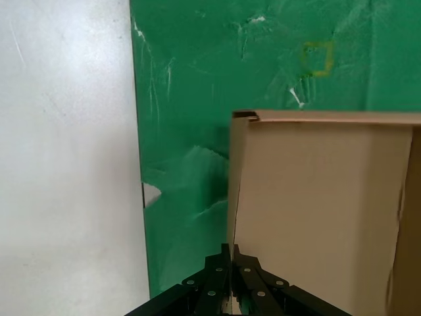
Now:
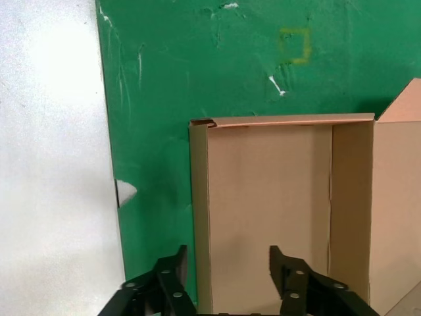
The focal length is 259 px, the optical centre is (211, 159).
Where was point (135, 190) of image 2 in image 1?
[159, 192]
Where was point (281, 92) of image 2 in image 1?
[301, 104]
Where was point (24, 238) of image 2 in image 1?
[62, 231]
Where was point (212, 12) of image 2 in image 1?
[240, 26]
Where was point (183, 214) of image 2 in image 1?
[201, 215]
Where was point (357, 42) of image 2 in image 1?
[380, 55]
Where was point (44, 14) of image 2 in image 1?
[84, 29]
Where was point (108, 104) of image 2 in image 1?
[138, 114]
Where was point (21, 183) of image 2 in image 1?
[60, 183]
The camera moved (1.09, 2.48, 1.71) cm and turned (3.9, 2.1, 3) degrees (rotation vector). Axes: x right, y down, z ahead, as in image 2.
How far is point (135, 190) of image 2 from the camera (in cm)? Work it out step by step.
Same point in image 1: (159, 192)
Lens distortion: small
Corrected for the turn = (159, 192) rotated by (-3.9, -2.1, -3) degrees = (151, 213)
Parallax in y = 213 − 190 = 23 px
Pixels from centre = 213 − 159 = 54 px
Depth = (focal length × move down − pixels from centre × move ahead) ÷ parallax = (259 × 2.48 − 54 × 1.71) ÷ 23 = (642.32 − 92.34) ÷ 23 = 549.98 ÷ 23 = 23.9 cm
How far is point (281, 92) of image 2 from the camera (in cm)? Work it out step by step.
Same point in image 1: (301, 104)
Lens distortion: small
Corrected for the turn = (301, 104) rotated by (-3.9, -2.1, -3) degrees = (287, 118)
Parallax in y = 118 − 92 = 26 px
Pixels from centre = 118 − 159 = -41 px
Depth = (focal length × move down − pixels from centre × move ahead) ÷ parallax = (259 × 2.48 − (-41) × 1.71) ÷ 26 = (642.32 − (-70.11)) ÷ 26 = 712.43 ÷ 26 = 27.4 cm
